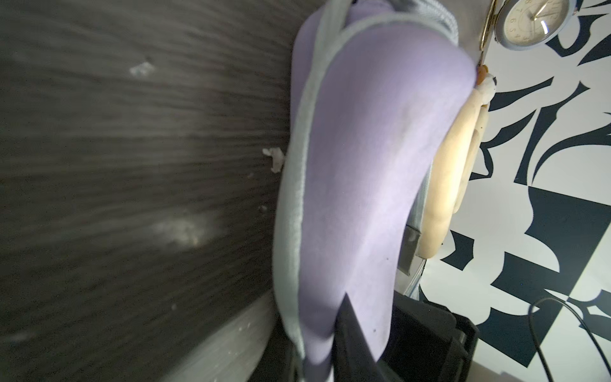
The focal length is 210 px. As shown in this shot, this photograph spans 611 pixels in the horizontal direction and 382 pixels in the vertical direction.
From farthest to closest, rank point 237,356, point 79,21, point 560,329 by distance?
1. point 560,329
2. point 237,356
3. point 79,21

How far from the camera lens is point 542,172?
492 millimetres

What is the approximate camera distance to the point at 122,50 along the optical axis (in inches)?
1.53

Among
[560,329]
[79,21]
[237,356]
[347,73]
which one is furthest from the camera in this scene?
[560,329]

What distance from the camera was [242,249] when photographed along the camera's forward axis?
0.074 meters

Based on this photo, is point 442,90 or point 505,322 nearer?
point 442,90

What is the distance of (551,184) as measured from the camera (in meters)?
0.484

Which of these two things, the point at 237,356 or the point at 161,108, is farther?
the point at 237,356

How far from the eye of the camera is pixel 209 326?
0.073 meters

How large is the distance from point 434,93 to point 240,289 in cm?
8.9

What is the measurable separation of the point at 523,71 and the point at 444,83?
65.9 centimetres

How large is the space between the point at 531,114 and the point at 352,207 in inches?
26.50

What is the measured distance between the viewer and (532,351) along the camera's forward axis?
1.772ft

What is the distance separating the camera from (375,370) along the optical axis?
0.057m

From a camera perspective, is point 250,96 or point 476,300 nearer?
point 250,96

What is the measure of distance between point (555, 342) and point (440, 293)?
24.2 centimetres

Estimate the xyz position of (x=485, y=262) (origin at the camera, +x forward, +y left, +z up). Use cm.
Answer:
(58.2, -47.4, -20.0)

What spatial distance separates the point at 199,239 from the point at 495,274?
2.503 feet

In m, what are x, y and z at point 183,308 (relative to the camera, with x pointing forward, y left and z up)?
(0.064, 0.038, -0.035)

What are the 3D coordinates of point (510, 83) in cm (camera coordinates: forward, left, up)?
(50.8, -47.3, 22.4)

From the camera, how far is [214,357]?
3.09 inches

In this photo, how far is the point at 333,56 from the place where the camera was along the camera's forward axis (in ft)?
0.187

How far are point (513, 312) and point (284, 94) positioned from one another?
2.630 ft
